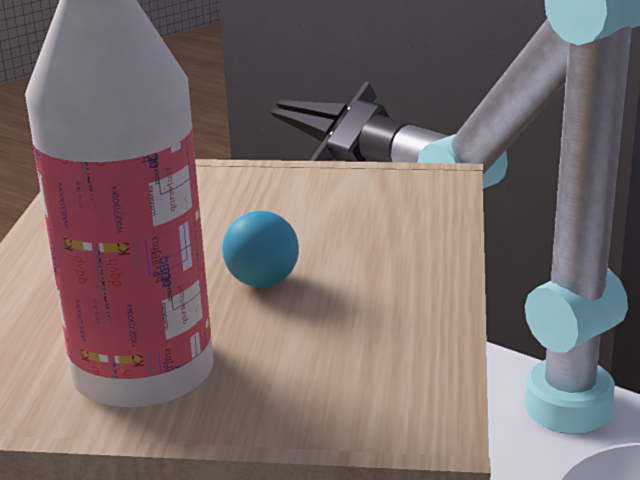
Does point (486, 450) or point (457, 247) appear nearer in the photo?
point (486, 450)

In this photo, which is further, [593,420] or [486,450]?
[593,420]

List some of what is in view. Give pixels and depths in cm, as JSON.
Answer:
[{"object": "ball", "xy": [260, 249], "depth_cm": 57.2}]

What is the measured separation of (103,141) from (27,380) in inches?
5.50

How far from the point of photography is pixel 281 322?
565 mm

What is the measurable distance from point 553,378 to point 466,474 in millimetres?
560

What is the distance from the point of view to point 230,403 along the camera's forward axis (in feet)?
1.659

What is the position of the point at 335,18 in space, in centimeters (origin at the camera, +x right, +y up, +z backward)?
(2.5, 35.3, -182.1)

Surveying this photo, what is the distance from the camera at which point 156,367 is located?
19.62 inches

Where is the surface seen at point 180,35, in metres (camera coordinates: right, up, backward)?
(-0.509, 0.746, -4.174)

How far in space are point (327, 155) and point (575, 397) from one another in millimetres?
367

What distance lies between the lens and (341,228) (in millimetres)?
653

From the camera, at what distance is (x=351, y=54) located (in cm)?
182.9

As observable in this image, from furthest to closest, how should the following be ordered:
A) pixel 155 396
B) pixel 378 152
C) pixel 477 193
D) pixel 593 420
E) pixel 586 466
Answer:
pixel 378 152, pixel 593 420, pixel 586 466, pixel 477 193, pixel 155 396

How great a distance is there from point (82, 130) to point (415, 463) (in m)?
0.188

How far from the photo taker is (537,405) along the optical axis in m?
1.002

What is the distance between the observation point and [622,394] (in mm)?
1049

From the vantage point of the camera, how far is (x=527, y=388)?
1.014m
